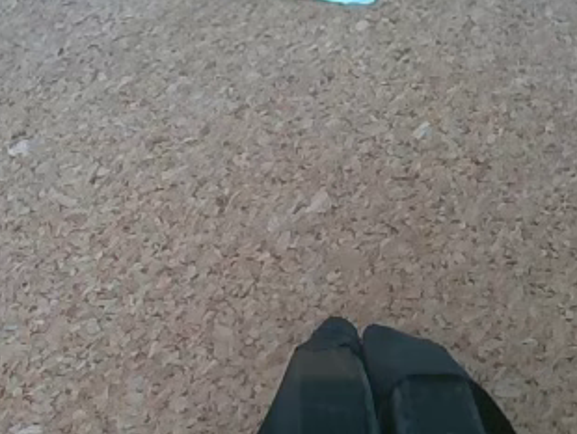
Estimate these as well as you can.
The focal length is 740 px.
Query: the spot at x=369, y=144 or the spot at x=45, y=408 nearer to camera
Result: spot at x=45, y=408
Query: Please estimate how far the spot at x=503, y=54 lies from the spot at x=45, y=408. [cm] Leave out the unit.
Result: 10.7
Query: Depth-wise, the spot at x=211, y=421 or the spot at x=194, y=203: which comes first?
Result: spot at x=211, y=421
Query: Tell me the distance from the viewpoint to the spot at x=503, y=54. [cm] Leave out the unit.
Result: 14.8
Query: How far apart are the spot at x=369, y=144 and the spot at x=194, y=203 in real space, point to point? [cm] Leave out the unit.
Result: 3.3
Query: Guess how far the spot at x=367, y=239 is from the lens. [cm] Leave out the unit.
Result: 11.9
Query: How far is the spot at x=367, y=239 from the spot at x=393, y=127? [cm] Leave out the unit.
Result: 2.7
